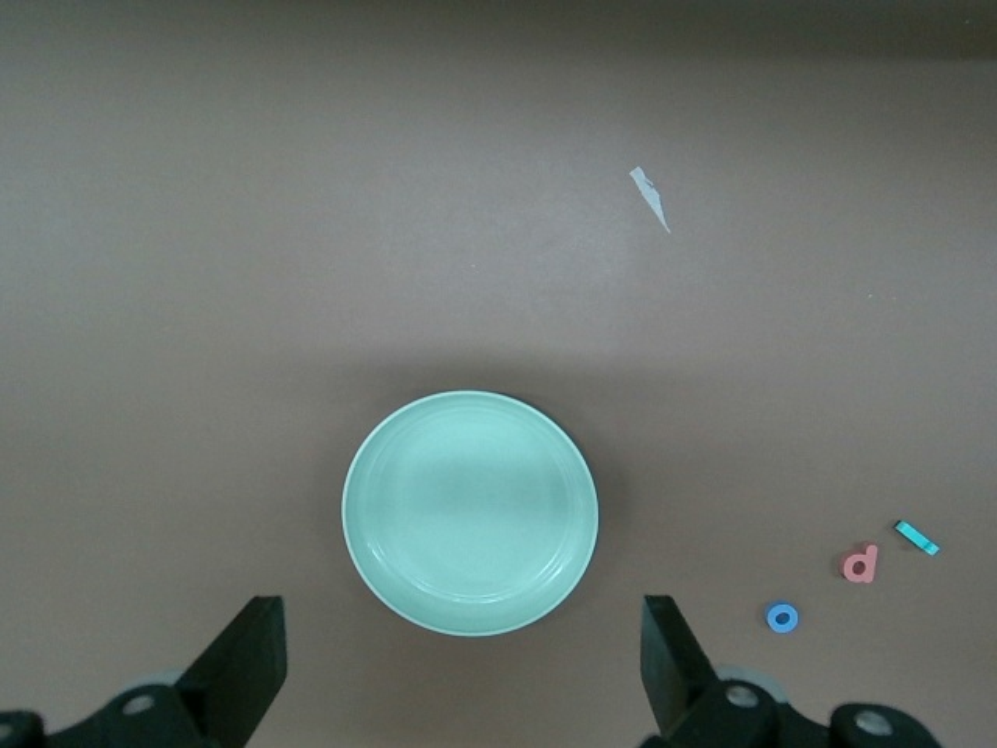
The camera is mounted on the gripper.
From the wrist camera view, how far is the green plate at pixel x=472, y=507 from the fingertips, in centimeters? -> 32.5 centimetres.
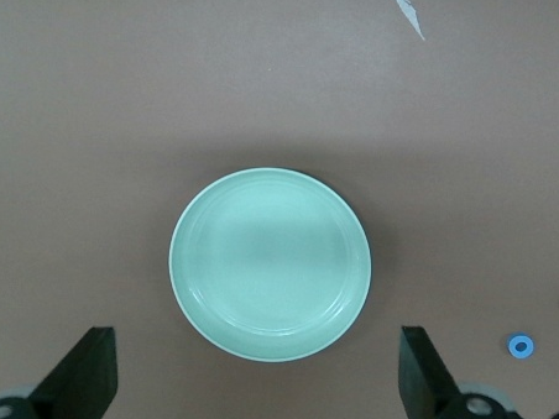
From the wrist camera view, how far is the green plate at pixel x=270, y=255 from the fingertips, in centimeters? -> 32.7 centimetres.
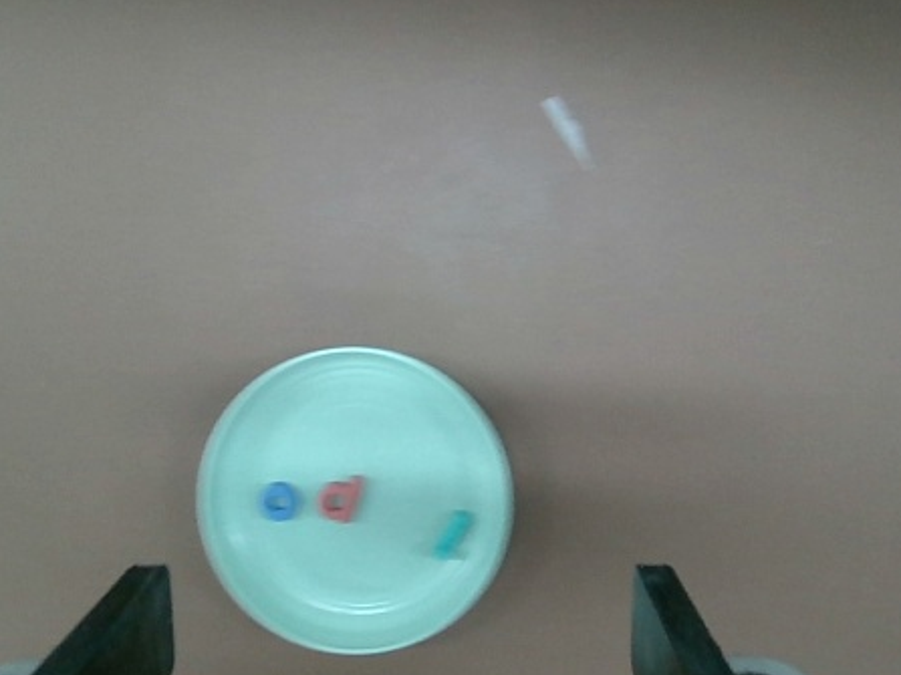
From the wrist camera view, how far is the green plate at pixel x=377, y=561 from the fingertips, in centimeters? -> 37.8 centimetres.
